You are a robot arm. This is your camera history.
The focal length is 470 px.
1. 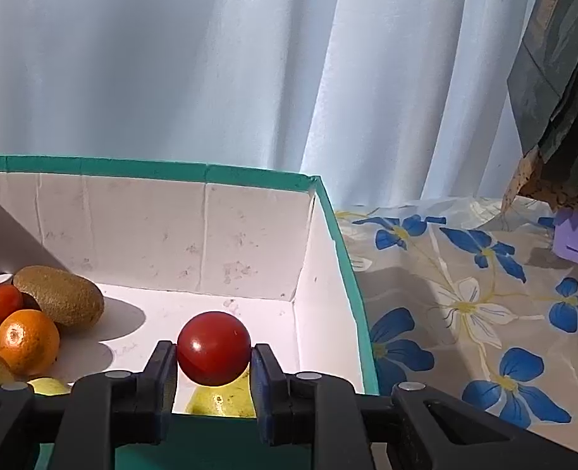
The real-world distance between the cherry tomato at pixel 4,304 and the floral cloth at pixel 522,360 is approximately 38.7 centimeters.
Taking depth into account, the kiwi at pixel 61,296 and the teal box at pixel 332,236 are 17.8 centimeters apart.
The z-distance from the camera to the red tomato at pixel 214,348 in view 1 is 12.8 centimeters.
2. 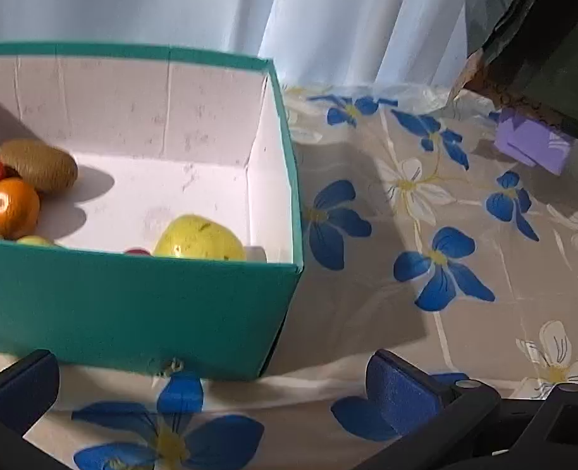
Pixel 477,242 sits 41.4 centimeters from the camera.
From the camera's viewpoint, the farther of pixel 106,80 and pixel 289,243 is pixel 106,80.
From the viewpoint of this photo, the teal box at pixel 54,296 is 19.7 centimeters away.
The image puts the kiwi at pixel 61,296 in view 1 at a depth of 28.2 centimeters.
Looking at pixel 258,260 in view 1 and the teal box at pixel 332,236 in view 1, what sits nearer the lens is the teal box at pixel 332,236 in view 1.
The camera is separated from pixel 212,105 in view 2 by 36.3 centimeters.
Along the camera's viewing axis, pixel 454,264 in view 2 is 38.7 centimeters out.
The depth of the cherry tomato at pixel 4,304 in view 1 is 26.0 centimeters.
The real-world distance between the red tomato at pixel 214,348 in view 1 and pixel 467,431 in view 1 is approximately 7.4 centimeters.
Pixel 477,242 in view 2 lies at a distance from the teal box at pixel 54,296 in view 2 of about 35.7 centimeters.
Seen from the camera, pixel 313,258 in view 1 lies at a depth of 31.9 centimeters.
